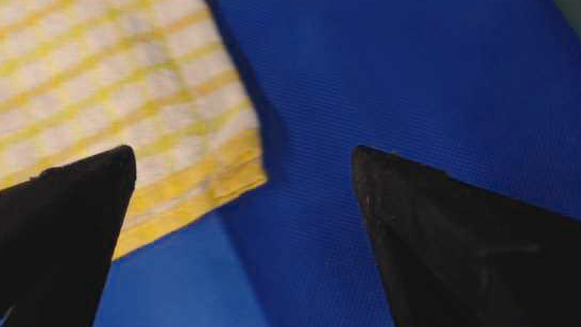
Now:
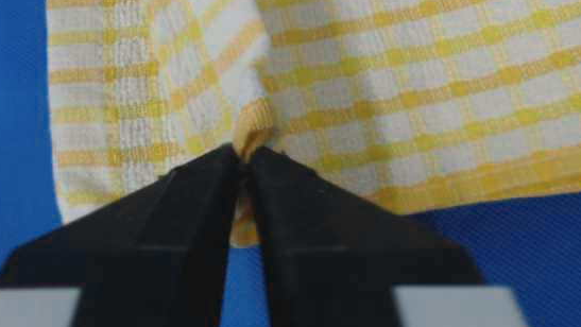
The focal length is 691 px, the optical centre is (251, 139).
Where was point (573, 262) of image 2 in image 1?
out of view
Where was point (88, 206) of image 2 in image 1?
out of view
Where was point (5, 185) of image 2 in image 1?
out of view
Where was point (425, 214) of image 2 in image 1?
out of view
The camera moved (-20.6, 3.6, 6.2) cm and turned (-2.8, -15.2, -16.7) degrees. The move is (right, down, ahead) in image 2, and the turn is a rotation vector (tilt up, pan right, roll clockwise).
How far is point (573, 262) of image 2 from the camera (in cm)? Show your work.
In image 1: out of view, so can't triangulate
Depth by eye ≈ 18.4 cm
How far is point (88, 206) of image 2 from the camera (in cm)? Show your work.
In image 1: out of view, so can't triangulate
Depth by eye ≈ 19.3 cm
